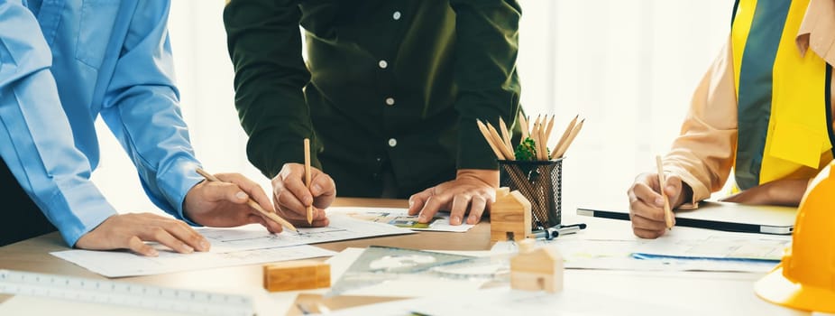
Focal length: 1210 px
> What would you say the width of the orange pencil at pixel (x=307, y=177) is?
0.7 centimetres.
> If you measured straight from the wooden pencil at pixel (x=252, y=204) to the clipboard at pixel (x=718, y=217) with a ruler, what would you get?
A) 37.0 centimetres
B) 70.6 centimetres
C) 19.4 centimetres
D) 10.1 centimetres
B
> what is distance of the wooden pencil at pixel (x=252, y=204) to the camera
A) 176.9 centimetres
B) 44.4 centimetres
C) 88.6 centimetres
A
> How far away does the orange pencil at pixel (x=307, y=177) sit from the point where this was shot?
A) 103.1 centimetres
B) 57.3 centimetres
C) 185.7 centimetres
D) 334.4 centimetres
C
